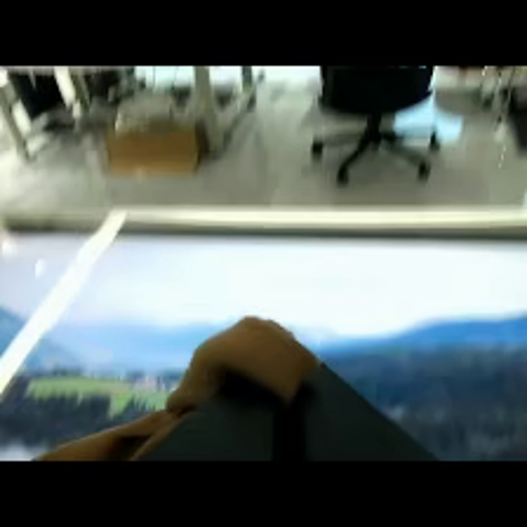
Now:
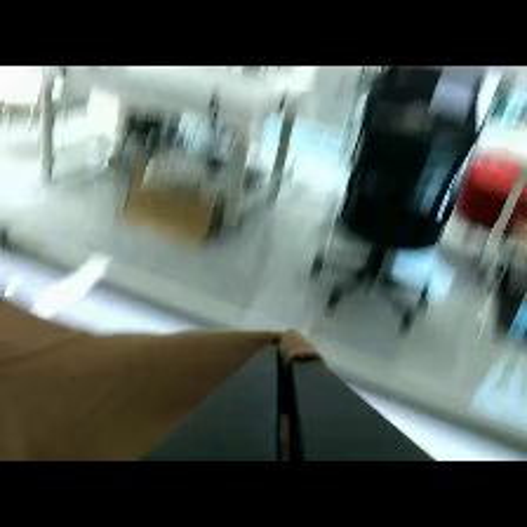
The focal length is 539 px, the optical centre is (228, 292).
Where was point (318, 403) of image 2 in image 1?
on the gripper
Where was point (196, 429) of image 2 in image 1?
on the gripper
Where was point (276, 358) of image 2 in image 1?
on the gripper
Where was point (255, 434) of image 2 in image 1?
on the gripper
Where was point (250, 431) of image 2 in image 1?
on the gripper
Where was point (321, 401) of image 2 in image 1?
on the gripper
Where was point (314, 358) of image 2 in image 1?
on the gripper
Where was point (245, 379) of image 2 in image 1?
on the gripper
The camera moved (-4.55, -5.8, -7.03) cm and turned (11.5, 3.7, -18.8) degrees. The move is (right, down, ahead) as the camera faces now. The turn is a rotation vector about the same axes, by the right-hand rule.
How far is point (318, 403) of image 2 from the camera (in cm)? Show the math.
In image 1: it moves with the camera, so can't triangulate
Depth by eye: about 12.1 cm
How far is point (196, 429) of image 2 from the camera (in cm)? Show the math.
In image 1: it moves with the camera, so can't triangulate
Depth by eye: about 10.8 cm
